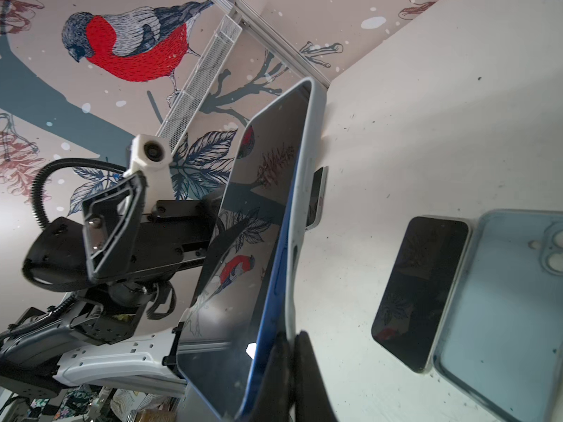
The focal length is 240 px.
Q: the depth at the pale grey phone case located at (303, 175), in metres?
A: 0.104 metres
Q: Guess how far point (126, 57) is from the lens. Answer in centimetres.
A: 64.5 centimetres
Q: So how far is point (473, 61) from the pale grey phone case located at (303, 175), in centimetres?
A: 38.7 centimetres
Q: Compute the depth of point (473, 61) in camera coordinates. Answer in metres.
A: 0.320 metres
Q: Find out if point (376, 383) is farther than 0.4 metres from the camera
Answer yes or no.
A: no
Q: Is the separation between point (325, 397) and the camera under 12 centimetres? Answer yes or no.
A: yes
